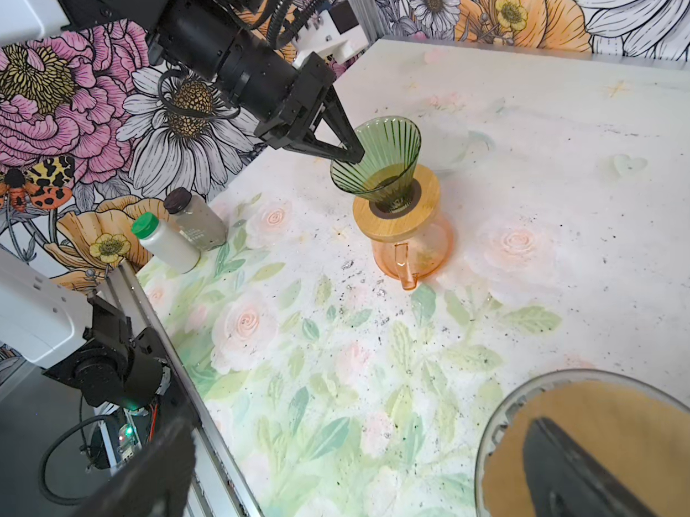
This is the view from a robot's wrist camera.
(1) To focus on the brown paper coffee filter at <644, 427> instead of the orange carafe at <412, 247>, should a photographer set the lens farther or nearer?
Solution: nearer
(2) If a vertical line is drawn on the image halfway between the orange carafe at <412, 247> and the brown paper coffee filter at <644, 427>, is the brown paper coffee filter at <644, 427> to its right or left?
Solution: right
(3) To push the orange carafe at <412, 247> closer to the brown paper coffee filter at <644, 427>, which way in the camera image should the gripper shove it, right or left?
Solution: right
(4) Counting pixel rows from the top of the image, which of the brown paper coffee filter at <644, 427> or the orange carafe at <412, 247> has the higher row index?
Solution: the brown paper coffee filter
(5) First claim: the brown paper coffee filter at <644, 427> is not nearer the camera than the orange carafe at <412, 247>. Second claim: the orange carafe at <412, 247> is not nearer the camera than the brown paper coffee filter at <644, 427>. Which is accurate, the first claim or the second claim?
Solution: the second claim
